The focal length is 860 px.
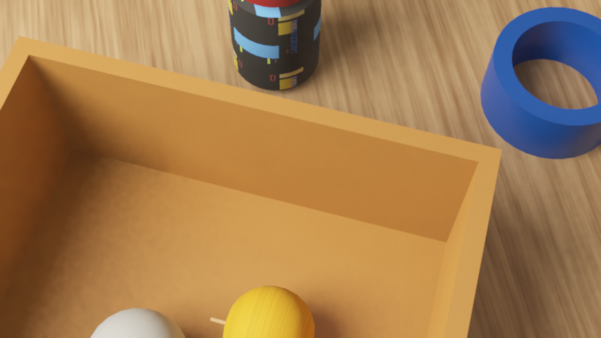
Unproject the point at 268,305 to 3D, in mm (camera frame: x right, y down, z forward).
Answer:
(-19, 81, 511)

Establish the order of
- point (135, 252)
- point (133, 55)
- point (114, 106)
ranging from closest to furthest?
point (114, 106) → point (135, 252) → point (133, 55)

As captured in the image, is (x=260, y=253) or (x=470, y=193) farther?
(x=260, y=253)

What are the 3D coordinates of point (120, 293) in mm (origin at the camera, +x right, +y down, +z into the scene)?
(-120, 83, 575)

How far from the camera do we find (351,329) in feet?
1.853

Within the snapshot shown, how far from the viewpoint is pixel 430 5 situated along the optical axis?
0.695 m

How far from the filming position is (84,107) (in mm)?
565

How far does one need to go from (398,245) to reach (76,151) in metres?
0.242

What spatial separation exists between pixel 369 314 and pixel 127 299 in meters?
0.161

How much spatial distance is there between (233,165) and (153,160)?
6.4cm

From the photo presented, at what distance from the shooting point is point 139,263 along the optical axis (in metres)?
0.585

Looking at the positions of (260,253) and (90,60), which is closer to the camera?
(90,60)

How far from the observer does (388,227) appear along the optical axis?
1.965 feet

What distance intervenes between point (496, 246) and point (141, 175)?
255mm

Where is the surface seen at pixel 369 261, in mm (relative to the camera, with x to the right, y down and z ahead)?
(47, 63, 587)

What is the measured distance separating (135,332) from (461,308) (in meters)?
0.188

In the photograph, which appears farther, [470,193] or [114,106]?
[114,106]

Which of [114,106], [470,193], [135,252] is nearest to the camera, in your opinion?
[470,193]

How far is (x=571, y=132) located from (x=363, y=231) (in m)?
0.160

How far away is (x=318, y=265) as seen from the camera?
23.07 inches

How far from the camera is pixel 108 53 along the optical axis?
671mm

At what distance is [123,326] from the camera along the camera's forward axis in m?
0.503

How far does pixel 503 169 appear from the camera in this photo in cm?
62.5
